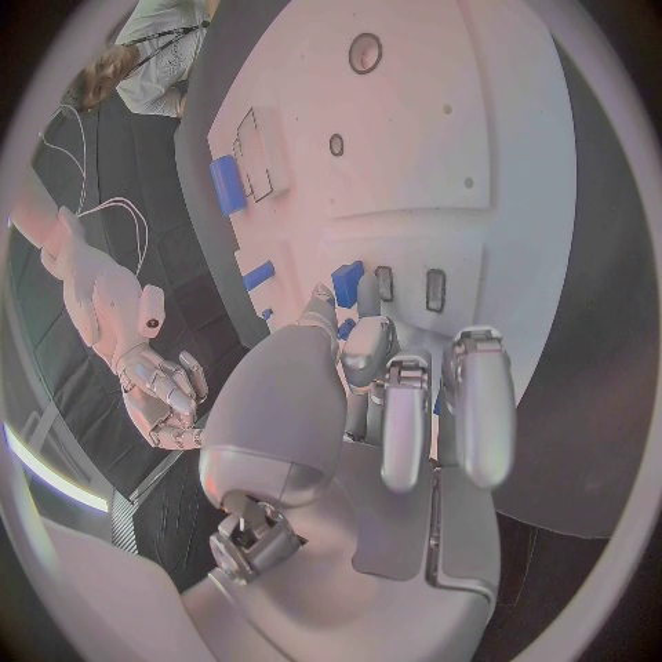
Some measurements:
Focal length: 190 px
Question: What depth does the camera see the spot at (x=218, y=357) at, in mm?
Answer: Somewhere near 1167 mm.

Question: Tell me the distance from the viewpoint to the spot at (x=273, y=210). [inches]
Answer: Close to 7.2 in.

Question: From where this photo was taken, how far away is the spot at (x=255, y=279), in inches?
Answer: Its depth is about 7.9 in.

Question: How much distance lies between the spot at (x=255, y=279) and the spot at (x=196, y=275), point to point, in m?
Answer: Just about 0.986 m.

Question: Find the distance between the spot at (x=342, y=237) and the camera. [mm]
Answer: Its depth is about 141 mm.

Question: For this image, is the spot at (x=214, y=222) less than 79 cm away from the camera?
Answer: yes

